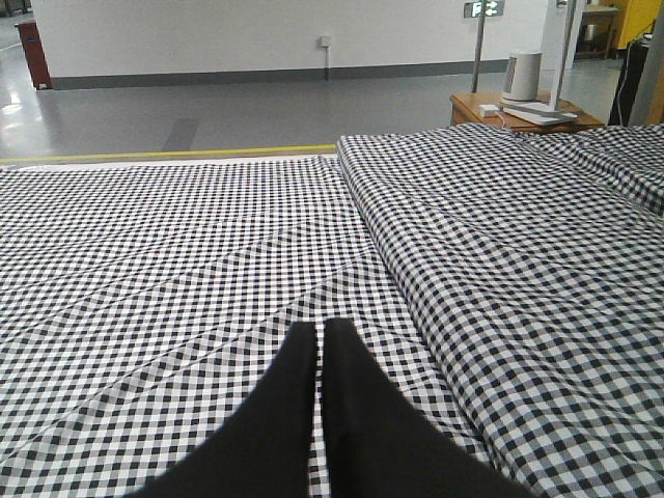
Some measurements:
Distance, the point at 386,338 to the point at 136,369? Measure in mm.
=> 369 millimeters
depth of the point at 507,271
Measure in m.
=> 0.804 meters
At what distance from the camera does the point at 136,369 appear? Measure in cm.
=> 73.0 centimeters
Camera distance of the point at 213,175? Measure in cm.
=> 141.9 centimeters
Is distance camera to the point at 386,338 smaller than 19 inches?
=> no
